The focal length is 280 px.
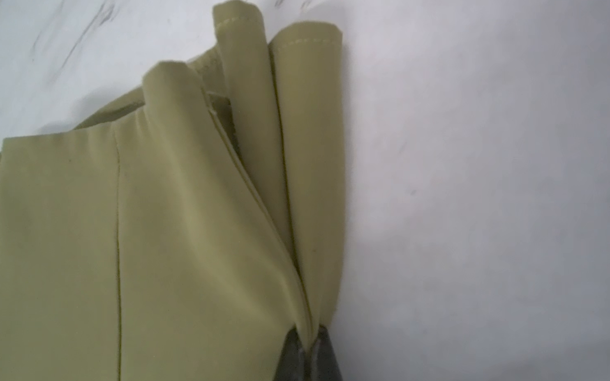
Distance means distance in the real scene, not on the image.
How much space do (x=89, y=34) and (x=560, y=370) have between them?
0.908 feet

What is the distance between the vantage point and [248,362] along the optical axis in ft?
0.33

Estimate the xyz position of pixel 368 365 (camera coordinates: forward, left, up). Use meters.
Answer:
(0.097, -0.022, -0.057)

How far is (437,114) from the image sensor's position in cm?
8.9

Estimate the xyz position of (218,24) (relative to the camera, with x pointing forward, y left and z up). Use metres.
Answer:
(0.096, 0.030, 0.055)

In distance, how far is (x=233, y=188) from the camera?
0.09 meters

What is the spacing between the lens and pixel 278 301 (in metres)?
0.09

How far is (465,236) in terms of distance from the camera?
0.09 metres

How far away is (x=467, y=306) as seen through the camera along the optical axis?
84 mm

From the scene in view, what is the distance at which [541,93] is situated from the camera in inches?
3.05

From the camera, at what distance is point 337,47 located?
0.311 feet

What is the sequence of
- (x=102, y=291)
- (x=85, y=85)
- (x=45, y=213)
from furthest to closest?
(x=85, y=85) → (x=45, y=213) → (x=102, y=291)

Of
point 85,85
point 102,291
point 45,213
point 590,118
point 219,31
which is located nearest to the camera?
point 590,118

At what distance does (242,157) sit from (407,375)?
88 mm

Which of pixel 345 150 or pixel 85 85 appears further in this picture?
pixel 85 85

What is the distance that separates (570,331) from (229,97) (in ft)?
0.40

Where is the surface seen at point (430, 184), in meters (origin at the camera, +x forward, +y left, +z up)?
(0.089, -0.040, 0.002)

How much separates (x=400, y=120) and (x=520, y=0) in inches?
1.79

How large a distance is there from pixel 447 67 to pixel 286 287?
8.4 cm

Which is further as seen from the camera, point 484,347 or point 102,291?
point 102,291

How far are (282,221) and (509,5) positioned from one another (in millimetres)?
94

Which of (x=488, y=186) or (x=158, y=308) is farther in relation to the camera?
(x=158, y=308)

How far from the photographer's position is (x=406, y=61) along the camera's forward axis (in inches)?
3.66
